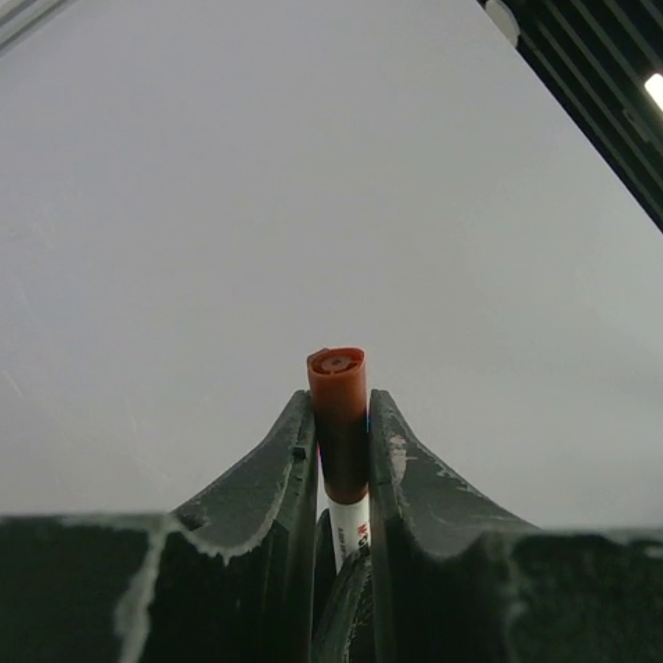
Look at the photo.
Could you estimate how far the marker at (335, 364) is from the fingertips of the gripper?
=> ~22 mm
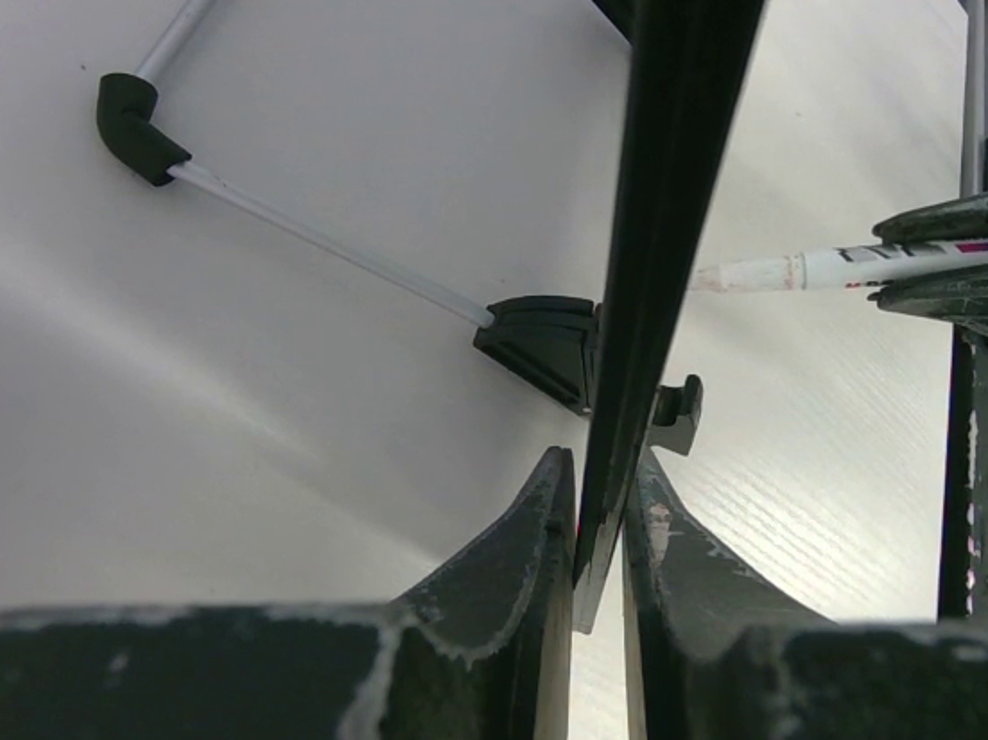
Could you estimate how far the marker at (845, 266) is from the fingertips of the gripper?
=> ~83 mm
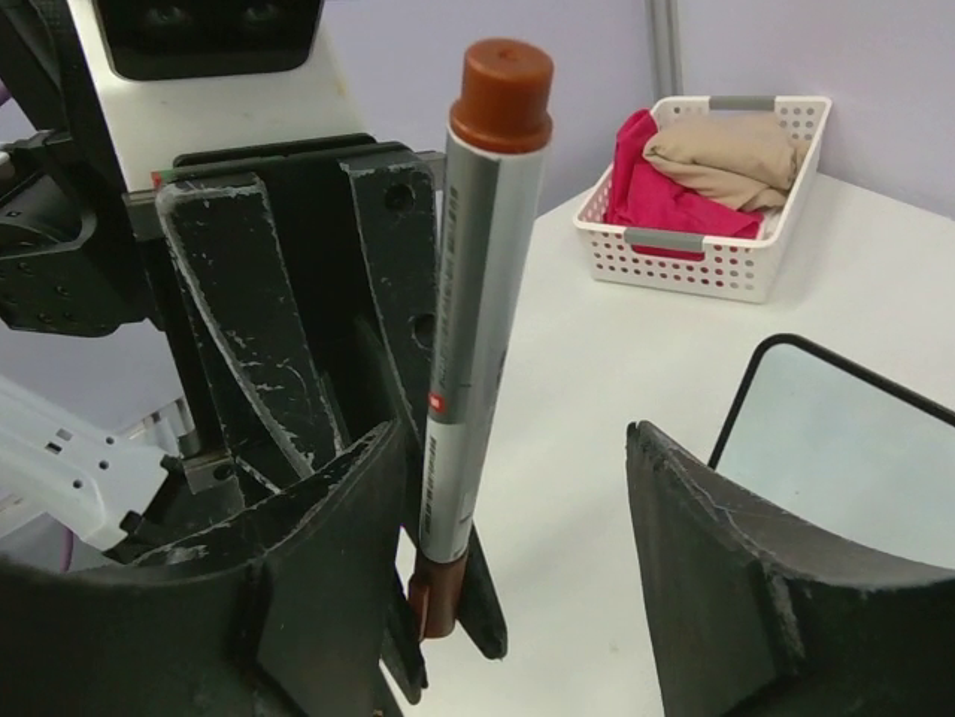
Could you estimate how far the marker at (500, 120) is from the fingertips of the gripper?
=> ~95 mm
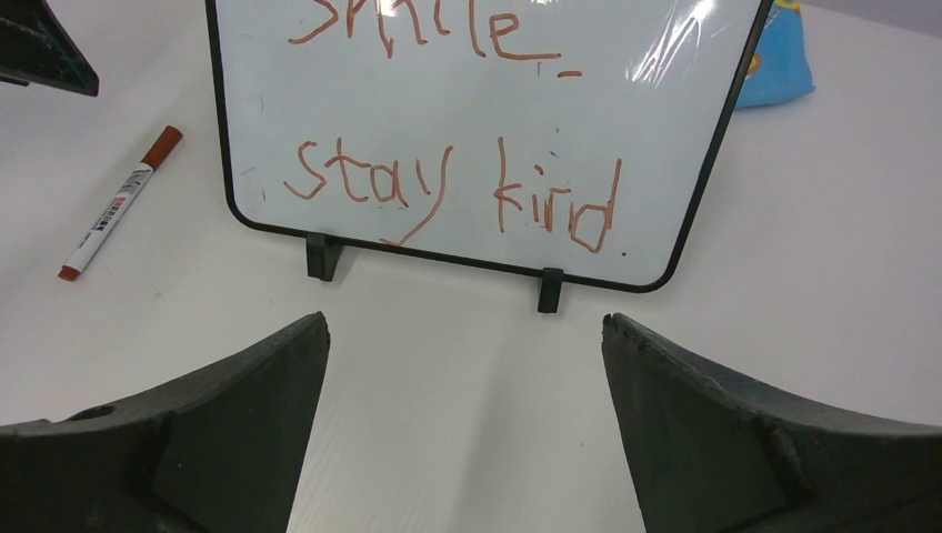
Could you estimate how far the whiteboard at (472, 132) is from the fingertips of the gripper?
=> ~162 mm
